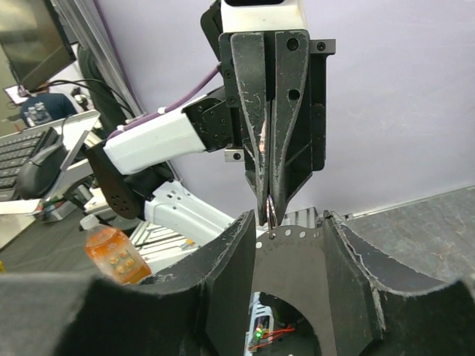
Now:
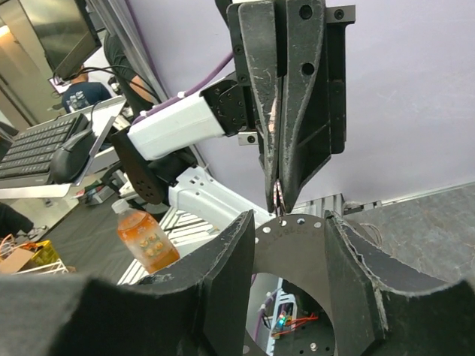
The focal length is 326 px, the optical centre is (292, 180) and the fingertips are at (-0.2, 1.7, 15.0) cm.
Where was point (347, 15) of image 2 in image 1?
[328, 47]
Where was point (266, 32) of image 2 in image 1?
[256, 60]
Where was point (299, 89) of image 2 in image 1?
[286, 112]
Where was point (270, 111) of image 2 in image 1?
[260, 132]
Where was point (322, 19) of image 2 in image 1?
[307, 51]
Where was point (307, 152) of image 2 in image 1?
[291, 169]
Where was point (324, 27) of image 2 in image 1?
[308, 58]
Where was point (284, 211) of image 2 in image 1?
[275, 224]
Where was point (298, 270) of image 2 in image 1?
[284, 280]
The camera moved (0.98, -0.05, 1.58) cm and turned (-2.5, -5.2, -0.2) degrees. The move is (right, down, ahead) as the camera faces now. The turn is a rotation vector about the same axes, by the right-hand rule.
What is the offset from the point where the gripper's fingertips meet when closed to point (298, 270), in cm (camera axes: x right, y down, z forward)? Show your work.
In image 1: (284, 280)
Lens distortion: small, but there's too little parallax to triangulate reliably
Depth by eye ≈ 16.5 cm
Right of the camera = (x − centre x) × depth ÷ focal length = (298 − 292) × 16.5 ÷ 326 = 0.3 cm
Down from the camera = (y − centre y) × depth ÷ focal length = (270 − 180) × 16.5 ÷ 326 = 4.6 cm
Offset = (right, down, depth) − fingertips = (0.3, 4.6, 16.5) − (-0.2, 1.7, 15.0) = (0.5, 2.9, 1.5) cm
Would the fingertips close on that exact spot? no
